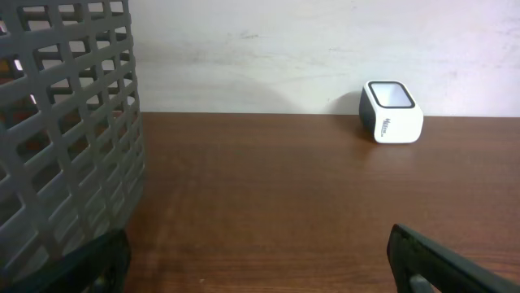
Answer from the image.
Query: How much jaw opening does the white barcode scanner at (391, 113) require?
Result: 11.5 cm
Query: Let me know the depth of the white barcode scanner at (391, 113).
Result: 47.5 cm
